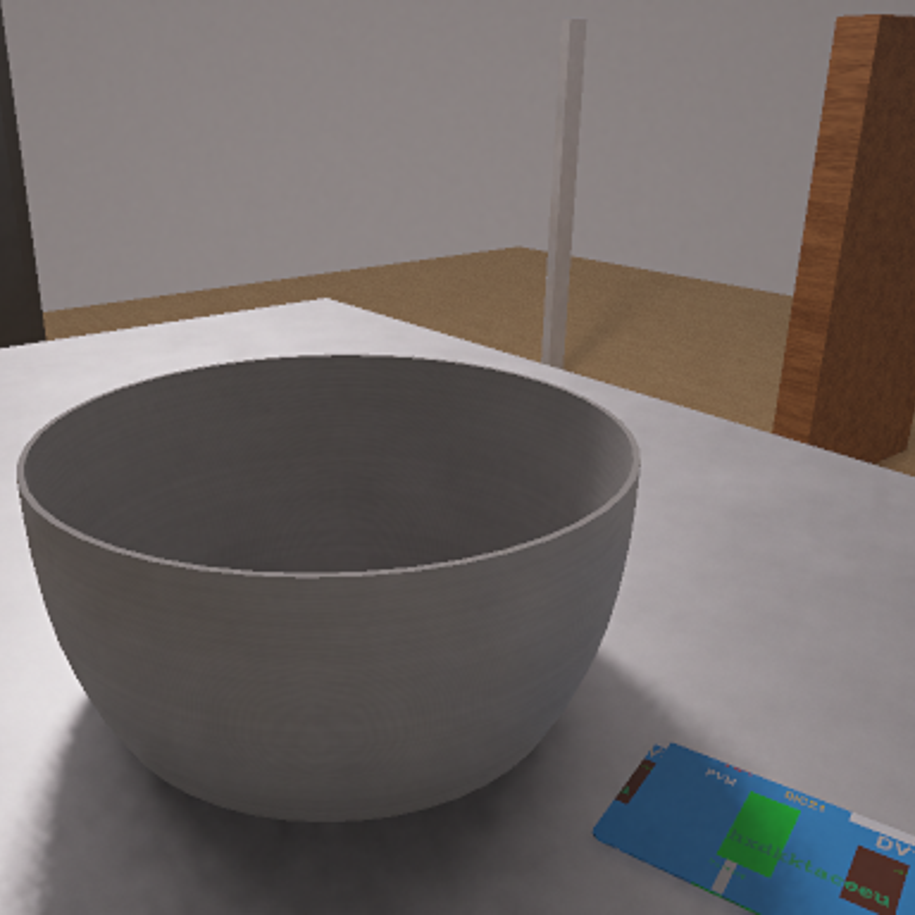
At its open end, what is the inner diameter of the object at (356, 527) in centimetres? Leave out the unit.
19.8
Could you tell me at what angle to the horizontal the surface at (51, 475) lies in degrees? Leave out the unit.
88
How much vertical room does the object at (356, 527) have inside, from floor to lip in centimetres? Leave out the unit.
8.8
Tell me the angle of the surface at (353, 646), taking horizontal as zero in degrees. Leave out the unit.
88
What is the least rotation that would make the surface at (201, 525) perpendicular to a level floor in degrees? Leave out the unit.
19
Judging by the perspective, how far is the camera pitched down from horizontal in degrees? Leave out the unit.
21
